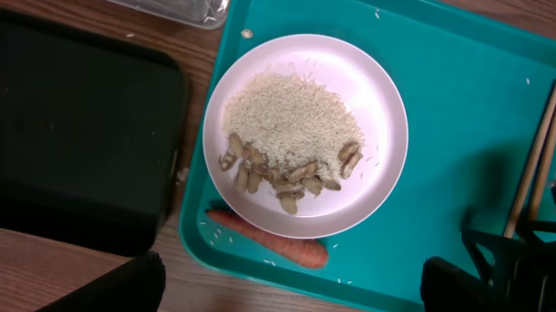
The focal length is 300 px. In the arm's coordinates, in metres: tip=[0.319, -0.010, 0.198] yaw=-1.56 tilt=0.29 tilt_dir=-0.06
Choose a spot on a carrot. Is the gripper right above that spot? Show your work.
Carrot: at (304, 251)
Going straight down, the gripper lands at: (288, 165)
Gap right in the image ≈ 0.016 m
Gap up in the image ≈ -0.084 m
Image right, in the arm's axes = (cos(yaw), sin(yaw)) = (cos(-1.56), sin(-1.56)) = (0.011, -1.000)
Image up, in the arm's axes = (-sin(yaw), cos(yaw)) = (1.000, 0.011)
Move = gap right × image right + gap up × image up = 0.016 × (0.011, -1.000) + (-0.084) × (1.000, 0.011) = (-0.084, -0.017) m
New position = tip + move = (0.319, -0.010) + (-0.084, -0.017) = (0.235, -0.027) m
Distance to move = √((-0.084)² + (-0.017)²) = 0.086 m
Lined up (within 0.02 m)? 0.086 ≥ 0.02, so no
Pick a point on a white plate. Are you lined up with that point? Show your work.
White plate: at (343, 68)
Going straight down, the gripper lands at: (288, 165)
Gap right in the image ≈ 0.049 m
Gap up in the image ≈ 0.090 m
Image right, in the arm's axes = (cos(yaw), sin(yaw)) = (cos(-1.56), sin(-1.56)) = (0.011, -1.000)
Image up, in the arm's axes = (-sin(yaw), cos(yaw)) = (1.000, 0.011)
Move = gap right × image right + gap up × image up = 0.049 × (0.011, -1.000) + 0.090 × (1.000, 0.011) = (0.091, -0.048) m
New position = tip + move = (0.319, -0.010) + (0.091, -0.048) = (0.410, -0.058) m
Distance to move = √(0.091² + (-0.048)²) = 0.103 m
Lined up (within 0.02 m)? 0.103 ≥ 0.02, so no
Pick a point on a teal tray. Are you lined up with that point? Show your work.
Teal tray: at (473, 68)
Going straight down, the gripper lands at: (288, 165)
Gap right in the image ≈ 0.173 m
Gap up in the image ≈ 0.094 m
Image right, in the arm's axes = (cos(yaw), sin(yaw)) = (cos(-1.56), sin(-1.56)) = (0.011, -1.000)
Image up, in the arm's axes = (-sin(yaw), cos(yaw)) = (1.000, 0.011)
Move = gap right × image right + gap up × image up = 0.173 × (0.011, -1.000) + 0.094 × (1.000, 0.011) = (0.096, -0.172) m
New position = tip + move = (0.319, -0.010) + (0.096, -0.172) = (0.415, -0.182) m
Distance to move = √(0.096² + (-0.172)²) = 0.197 m
Lined up (within 0.02 m)? 0.197 ≥ 0.02, so no
